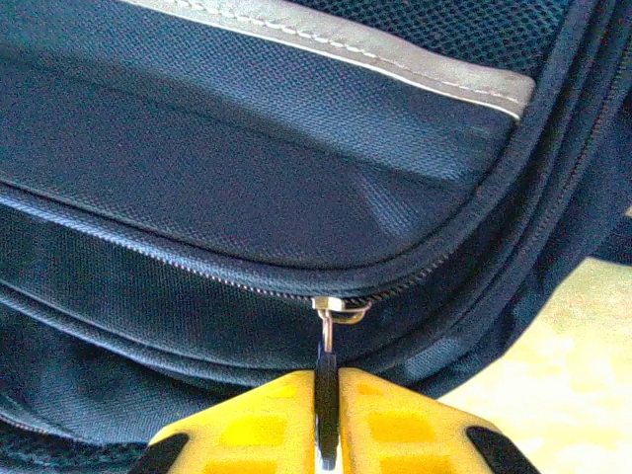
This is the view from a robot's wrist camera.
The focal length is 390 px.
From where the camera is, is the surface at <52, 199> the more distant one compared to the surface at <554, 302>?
nope
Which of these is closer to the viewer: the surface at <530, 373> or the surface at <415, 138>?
the surface at <415, 138>
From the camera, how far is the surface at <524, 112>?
about 101 millimetres
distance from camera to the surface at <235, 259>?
about 99 millimetres
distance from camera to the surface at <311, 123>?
about 112 millimetres
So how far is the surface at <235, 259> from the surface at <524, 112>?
about 85 millimetres
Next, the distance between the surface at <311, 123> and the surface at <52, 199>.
about 75 millimetres
